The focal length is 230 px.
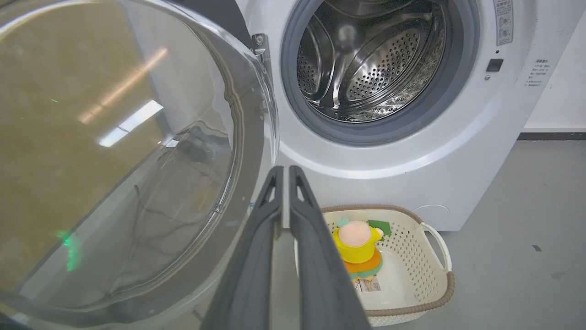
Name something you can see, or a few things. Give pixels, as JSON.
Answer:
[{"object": "glass", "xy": [137, 161]}]

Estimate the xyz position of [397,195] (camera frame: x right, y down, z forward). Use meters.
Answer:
(0.264, 0.093, 0.553)

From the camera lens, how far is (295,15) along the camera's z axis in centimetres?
36.1

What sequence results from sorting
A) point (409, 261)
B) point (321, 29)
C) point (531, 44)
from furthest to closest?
point (321, 29)
point (409, 261)
point (531, 44)

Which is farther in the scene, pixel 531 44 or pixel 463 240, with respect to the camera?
pixel 463 240

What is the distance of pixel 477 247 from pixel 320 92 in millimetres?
681

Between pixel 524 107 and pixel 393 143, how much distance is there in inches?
9.44

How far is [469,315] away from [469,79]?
1.684 feet

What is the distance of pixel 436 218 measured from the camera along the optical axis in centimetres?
59.2

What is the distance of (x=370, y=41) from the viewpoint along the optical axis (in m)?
0.706

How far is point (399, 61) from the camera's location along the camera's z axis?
2.345 ft

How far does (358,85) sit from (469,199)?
0.487m

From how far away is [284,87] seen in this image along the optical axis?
43.5cm

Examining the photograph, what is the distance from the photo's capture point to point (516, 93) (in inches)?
15.03

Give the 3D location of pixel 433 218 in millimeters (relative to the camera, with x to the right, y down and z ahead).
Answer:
(383, 161, 593)

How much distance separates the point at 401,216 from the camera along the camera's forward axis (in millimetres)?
550

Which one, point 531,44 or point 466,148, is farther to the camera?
point 466,148

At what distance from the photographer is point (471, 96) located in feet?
1.361
